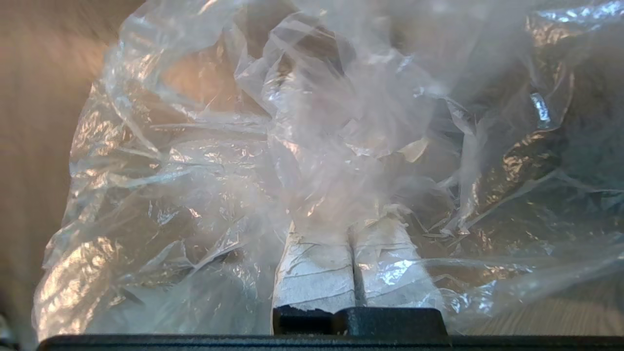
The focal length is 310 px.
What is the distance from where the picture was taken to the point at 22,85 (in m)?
1.008

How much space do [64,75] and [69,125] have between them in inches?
5.78

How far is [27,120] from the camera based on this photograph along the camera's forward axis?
101.9cm

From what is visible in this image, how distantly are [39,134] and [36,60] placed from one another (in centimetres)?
22.6

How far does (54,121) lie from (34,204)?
30.6 centimetres

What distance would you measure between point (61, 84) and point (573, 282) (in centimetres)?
133.0

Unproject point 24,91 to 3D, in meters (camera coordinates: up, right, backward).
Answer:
(0.271, -0.943, -1.010)

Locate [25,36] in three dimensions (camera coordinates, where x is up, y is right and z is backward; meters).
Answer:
(0.430, -0.897, -0.967)

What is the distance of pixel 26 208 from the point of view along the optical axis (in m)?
1.065

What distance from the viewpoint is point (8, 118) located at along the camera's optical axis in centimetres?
102.9

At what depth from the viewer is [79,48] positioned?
2.903 feet

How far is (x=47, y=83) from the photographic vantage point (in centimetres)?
95.8

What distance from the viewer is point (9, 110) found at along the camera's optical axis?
102.6 cm

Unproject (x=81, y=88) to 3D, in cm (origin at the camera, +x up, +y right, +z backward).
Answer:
(25.3, -67.9, -90.4)

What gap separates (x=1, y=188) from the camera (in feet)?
3.523

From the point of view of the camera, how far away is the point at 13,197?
1073 mm

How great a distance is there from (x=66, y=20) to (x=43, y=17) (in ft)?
0.342

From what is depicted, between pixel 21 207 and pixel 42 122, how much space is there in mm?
329
